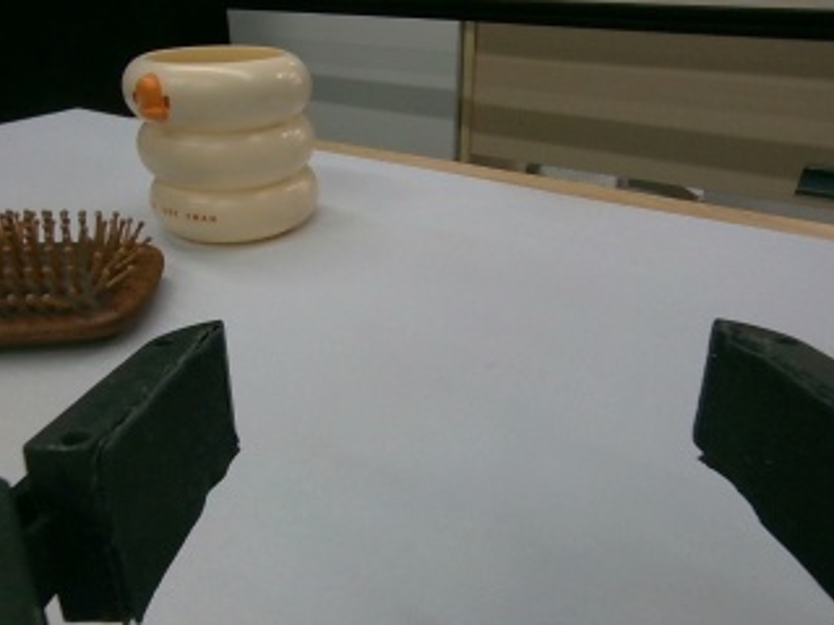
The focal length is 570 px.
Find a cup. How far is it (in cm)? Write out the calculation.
Location: (228, 144)
Opposite edges: (140, 149), (311, 139)
Span in pixels = √((311 - 140)² + (149 - 139)²) = 171 px
Physical span ≈ 9.5 cm
Distance from the camera = focal length × physical span / span in pixels = 570 × 9.5 / 171 = 31.7 cm
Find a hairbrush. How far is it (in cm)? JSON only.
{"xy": [1, 279], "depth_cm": 24.8}
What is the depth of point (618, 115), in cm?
133.6
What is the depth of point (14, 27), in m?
1.26
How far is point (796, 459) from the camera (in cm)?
7.7
